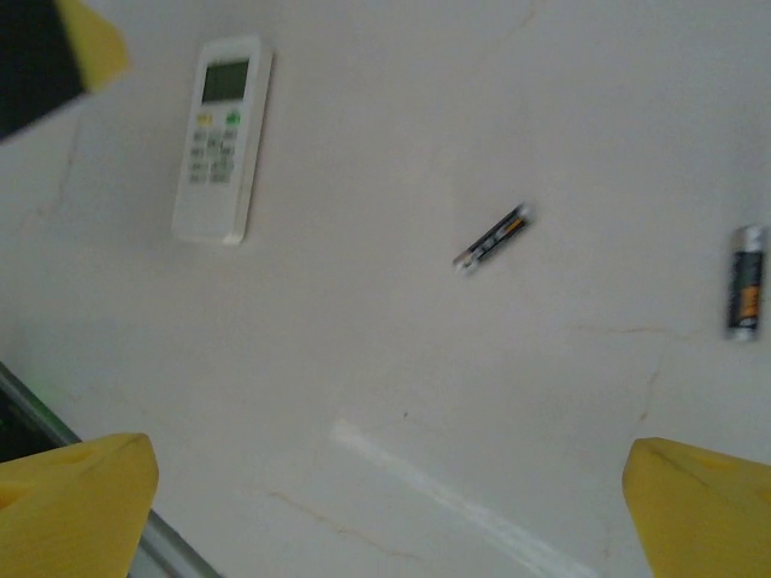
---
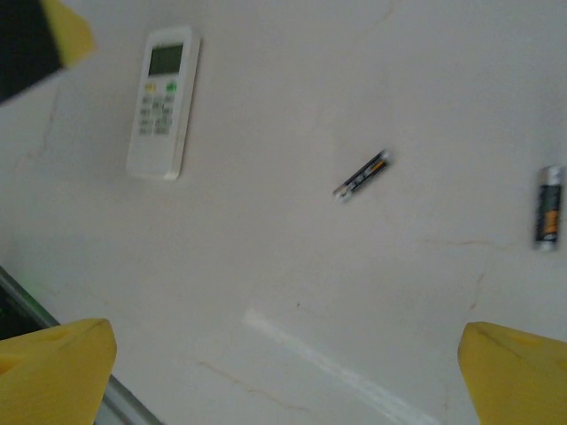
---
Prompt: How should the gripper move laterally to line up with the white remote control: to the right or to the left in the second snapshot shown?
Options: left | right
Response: left

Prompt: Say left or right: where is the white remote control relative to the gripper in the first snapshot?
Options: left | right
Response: left

